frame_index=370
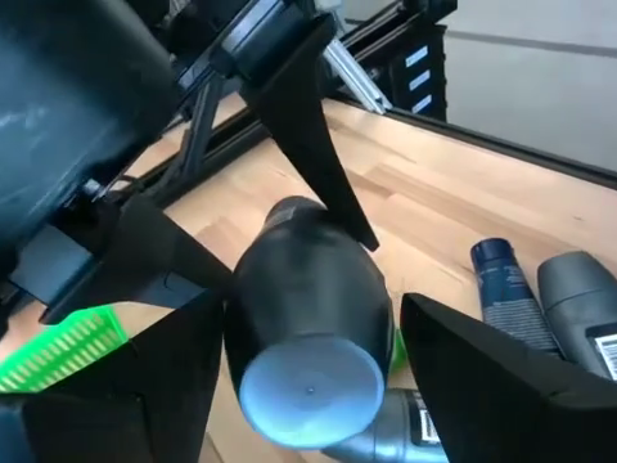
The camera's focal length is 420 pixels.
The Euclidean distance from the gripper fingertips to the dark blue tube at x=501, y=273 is 236mm.
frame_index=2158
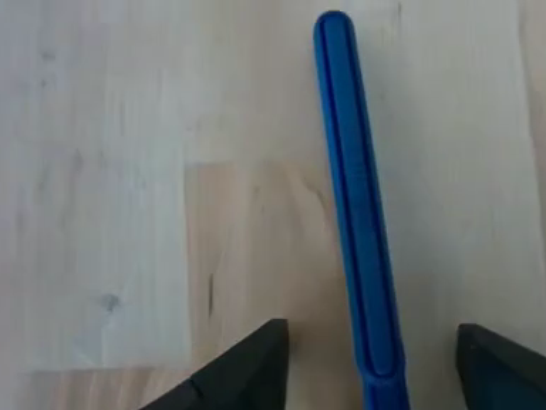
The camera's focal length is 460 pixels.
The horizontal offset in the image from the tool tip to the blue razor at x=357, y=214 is 5mm to the left.
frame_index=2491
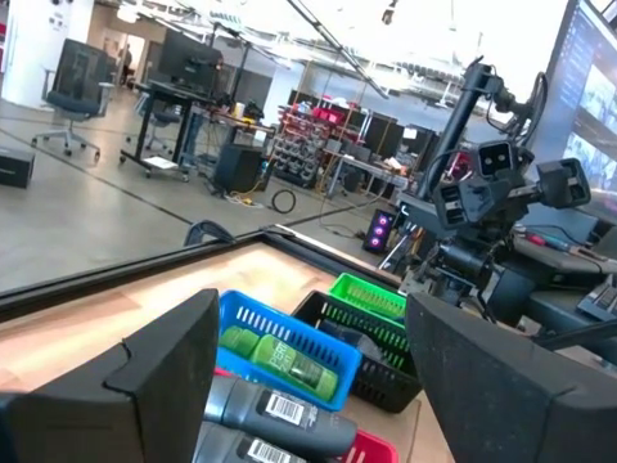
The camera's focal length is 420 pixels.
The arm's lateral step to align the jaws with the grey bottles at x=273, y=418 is 13mm to the left.
